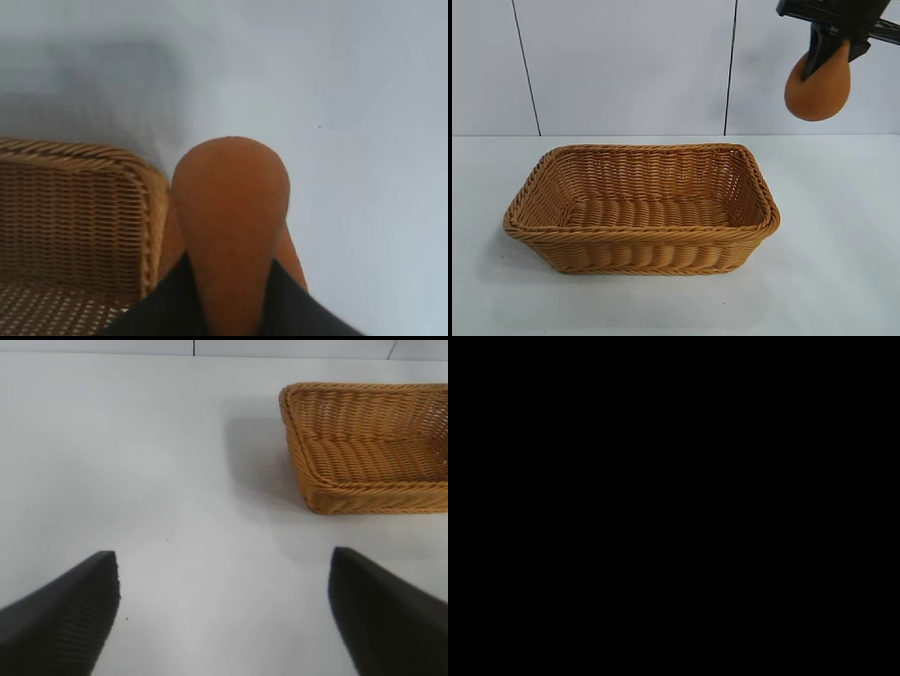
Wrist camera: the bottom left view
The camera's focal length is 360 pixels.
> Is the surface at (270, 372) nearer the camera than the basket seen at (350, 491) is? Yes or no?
no
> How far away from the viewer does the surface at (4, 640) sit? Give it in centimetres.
About 6.6 centimetres.
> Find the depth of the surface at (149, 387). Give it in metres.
I'd estimate 0.579 metres.
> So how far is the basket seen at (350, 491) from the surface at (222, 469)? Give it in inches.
~7.0 inches
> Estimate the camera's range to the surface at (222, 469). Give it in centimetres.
Maybe 47.9 centimetres.
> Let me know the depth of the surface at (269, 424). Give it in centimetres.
I'd say 54.9 centimetres.
